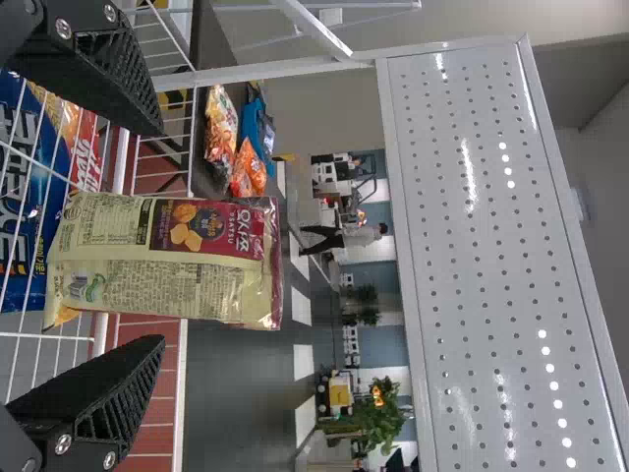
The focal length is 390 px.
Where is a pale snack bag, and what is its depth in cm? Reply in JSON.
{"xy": [200, 260], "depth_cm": 39.3}
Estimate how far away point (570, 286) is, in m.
0.388
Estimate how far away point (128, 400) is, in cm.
11.9
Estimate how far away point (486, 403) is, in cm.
36.4
